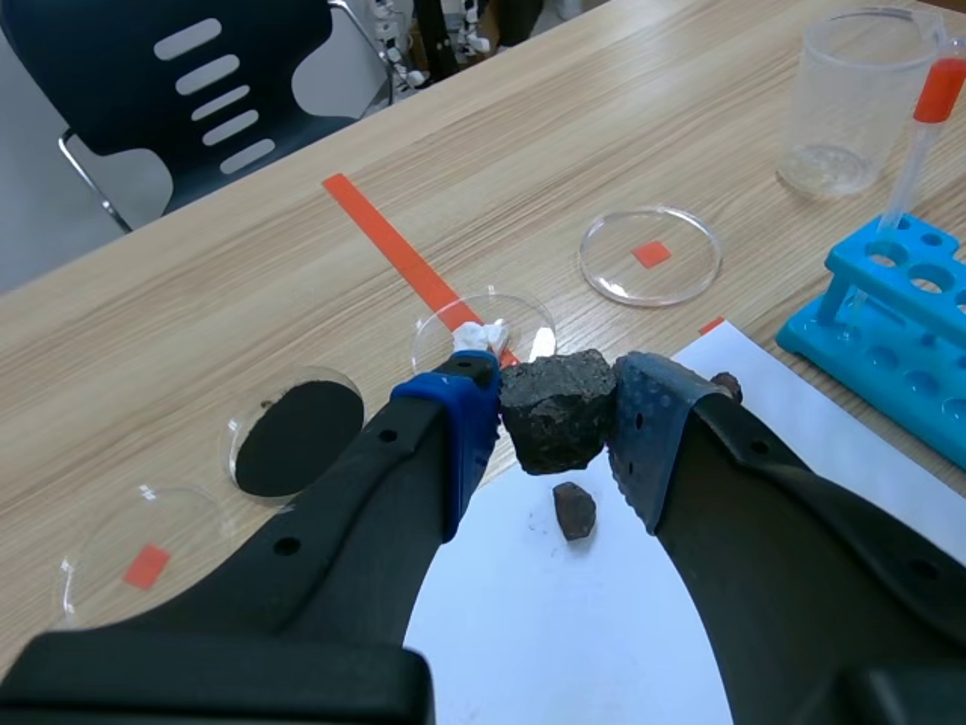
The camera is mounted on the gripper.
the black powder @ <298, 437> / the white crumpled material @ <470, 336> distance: 119 millimetres
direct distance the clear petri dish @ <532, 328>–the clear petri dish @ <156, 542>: 250 millimetres
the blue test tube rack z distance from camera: 314 millimetres
